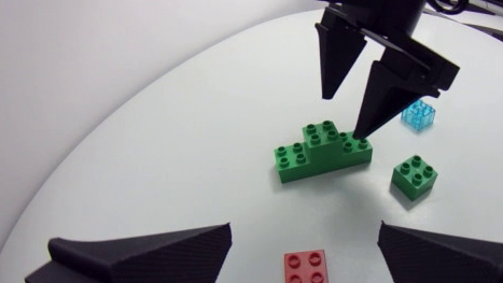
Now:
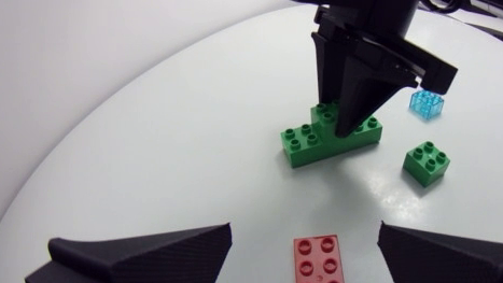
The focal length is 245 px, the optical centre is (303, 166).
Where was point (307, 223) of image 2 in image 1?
[298, 236]
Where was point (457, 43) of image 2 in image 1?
[453, 46]
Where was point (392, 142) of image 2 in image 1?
[382, 157]
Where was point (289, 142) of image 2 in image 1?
[279, 160]
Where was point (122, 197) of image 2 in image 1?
[127, 212]
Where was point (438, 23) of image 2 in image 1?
[438, 25]
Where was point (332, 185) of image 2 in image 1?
[320, 202]
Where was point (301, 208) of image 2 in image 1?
[292, 223]
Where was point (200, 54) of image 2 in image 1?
[199, 67]
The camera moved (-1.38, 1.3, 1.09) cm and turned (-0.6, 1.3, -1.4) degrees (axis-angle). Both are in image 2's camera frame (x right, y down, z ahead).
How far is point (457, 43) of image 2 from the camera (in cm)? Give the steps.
Match in image 1: (453, 46)
Lens distortion: too large to triangulate
Depth by eye ≈ 46.5 cm
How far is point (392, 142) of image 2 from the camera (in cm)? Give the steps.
Match in image 1: (382, 157)
Lens distortion: too large to triangulate
Depth by eye ≈ 24.3 cm
